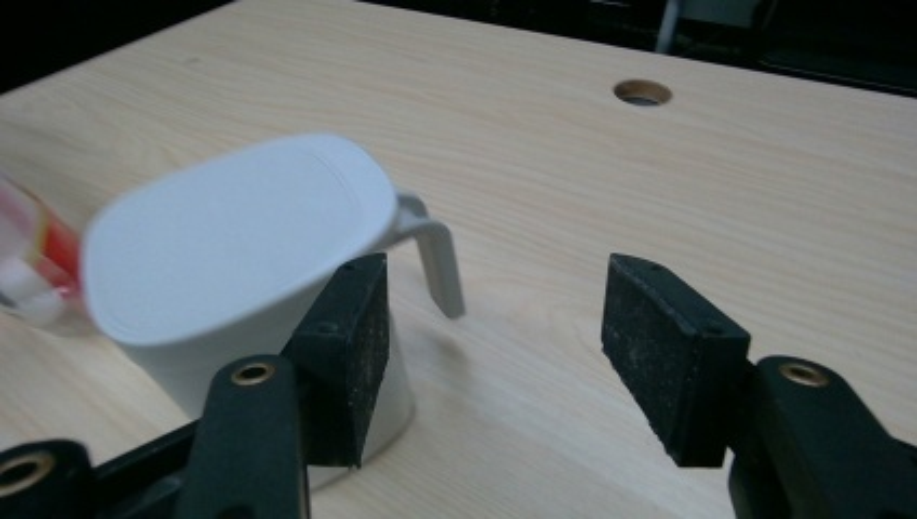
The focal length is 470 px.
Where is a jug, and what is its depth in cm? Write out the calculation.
Pixel: (238, 249)
Edges: (97, 328), (420, 204)
Apparent size = sqrt((420 - 97)^2 + (328 - 204)^2) = 346 px
True size ≈ 10.1 cm
Distance = focal length * true size / apparent size = 470 * 10.1 / 346 = 13.7 cm
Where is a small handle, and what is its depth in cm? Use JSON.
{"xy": [433, 260], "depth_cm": 19.0}
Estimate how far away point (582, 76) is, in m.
0.430
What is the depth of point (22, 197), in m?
0.223
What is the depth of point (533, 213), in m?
0.305
